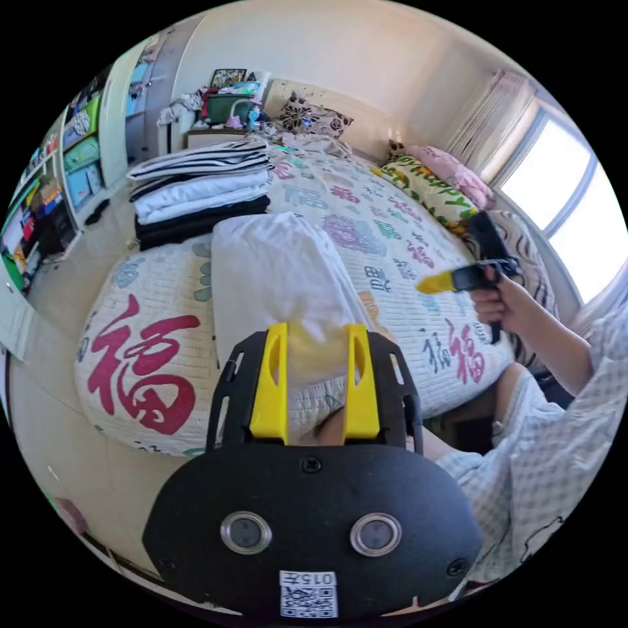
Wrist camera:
Q: Compared to pixel x=190, y=295, how much farther from the lens is pixel x=414, y=337?
A: 12 cm
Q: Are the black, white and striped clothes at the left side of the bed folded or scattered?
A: They are folded and stacked in a neat pile.
Q: How far does pixel x=193, y=360 lie from the point of view of this shot?
A: 24 cm
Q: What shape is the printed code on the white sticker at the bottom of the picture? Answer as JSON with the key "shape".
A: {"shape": "square"}
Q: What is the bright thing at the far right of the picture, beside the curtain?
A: A window
Q: I'd like the distance from the camera to the patterned bedspread seen at x=392, y=229.
A: 66 cm
